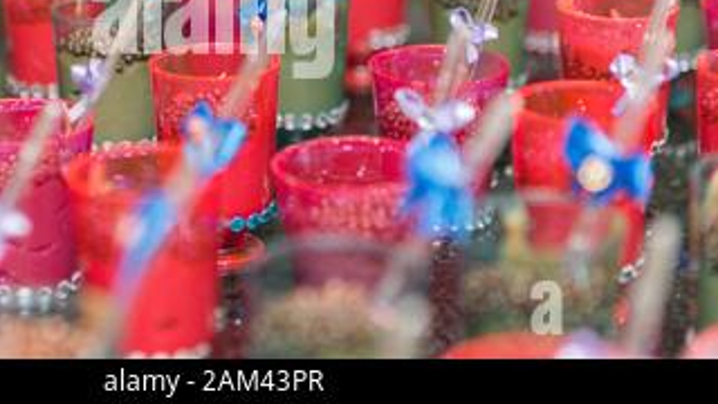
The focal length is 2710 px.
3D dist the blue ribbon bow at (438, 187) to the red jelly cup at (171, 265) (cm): 8.1
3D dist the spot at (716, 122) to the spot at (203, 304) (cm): 20.0
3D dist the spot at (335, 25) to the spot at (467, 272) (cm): 21.9
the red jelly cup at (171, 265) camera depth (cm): 77.7
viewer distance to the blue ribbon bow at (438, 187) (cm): 75.5
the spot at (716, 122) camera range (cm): 88.7
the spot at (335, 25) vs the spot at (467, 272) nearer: spot at (467, 272)
